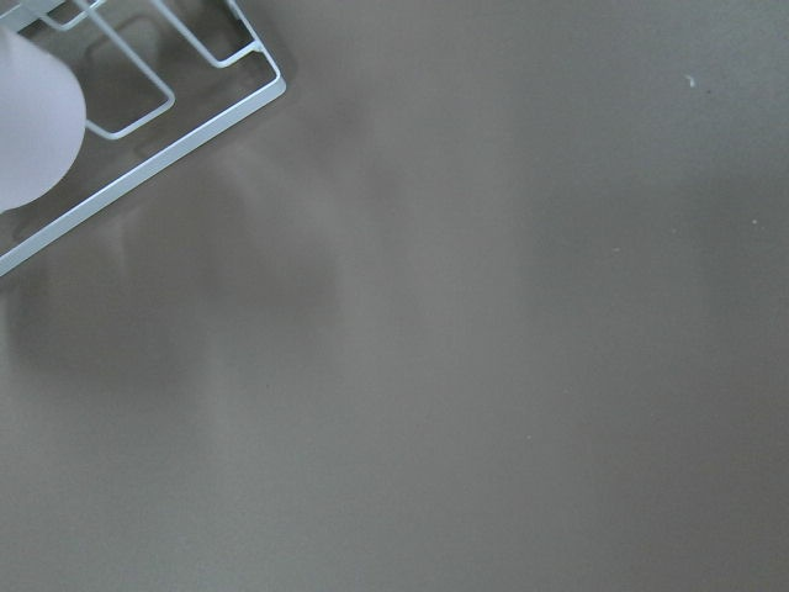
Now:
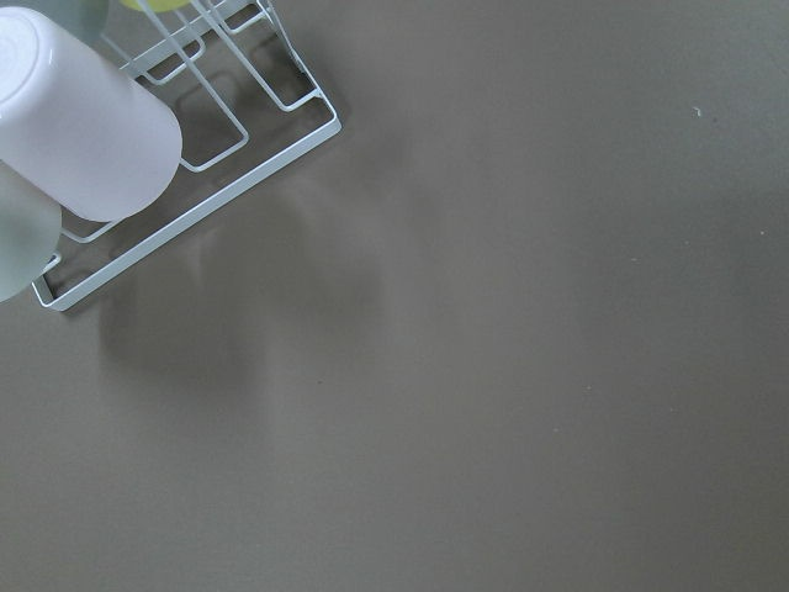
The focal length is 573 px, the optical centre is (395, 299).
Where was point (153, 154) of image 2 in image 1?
[47, 130]
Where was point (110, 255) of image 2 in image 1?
[15, 237]
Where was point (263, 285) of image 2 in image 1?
[198, 274]
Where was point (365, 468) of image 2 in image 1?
[318, 482]
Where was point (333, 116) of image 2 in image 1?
[276, 75]
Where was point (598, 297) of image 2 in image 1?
[575, 292]
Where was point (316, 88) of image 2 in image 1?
[254, 39]
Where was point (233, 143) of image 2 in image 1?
[157, 105]
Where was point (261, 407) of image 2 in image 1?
[200, 415]
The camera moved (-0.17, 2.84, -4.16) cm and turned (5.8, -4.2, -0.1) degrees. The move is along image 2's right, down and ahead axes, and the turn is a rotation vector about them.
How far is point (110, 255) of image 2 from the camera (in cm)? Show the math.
In image 1: (15, 237)
Lens distortion: small
Corrected for the turn = (15, 237) rotated by (-5.8, 4.2, 0.1) degrees = (75, 296)
Disparity in y = 296 − 255 = 41 px
Pixels from centre = 296 − 299 = -3 px
Depth = (focal length × move down − pixels from centre × move ahead) ÷ disparity = (573 × 2.84 − (-3) × (-4.16)) ÷ 41 = (1627.32 − 12.48) ÷ 41 = 1614.84 ÷ 41 = 39.4 cm
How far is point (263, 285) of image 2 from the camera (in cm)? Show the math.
In image 1: (198, 274)
Lens distortion: small
Corrected for the turn = (198, 274) rotated by (-5.8, 4.2, 0.1) degrees = (244, 332)
Disparity in y = 332 − 285 = 47 px
Pixels from centre = 332 − 299 = 33 px
Depth = (focal length × move down − pixels from centre × move ahead) ÷ disparity = (573 × 2.84 − 33 × (-4.16)) ÷ 47 = (1627.32 − (-137.28)) ÷ 47 = 1764.6 ÷ 47 = 37.5 cm
